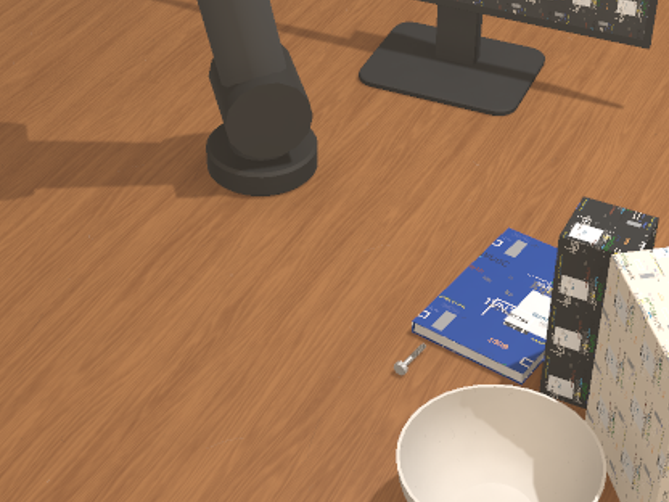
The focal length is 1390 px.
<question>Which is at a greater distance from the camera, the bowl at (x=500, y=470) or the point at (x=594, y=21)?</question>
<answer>point at (x=594, y=21)</answer>
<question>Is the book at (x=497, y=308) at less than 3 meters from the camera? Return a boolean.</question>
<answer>True</answer>
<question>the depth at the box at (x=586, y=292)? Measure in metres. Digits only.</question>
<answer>1.30</answer>
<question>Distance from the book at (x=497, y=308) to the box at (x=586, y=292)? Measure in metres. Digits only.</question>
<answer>0.19</answer>
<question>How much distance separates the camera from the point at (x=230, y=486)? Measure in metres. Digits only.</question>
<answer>1.31</answer>
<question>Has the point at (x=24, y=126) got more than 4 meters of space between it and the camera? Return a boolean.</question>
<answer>False</answer>
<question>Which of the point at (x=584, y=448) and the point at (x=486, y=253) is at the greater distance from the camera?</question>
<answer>point at (x=486, y=253)</answer>
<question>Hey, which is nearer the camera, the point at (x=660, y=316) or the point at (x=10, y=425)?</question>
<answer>point at (x=660, y=316)</answer>
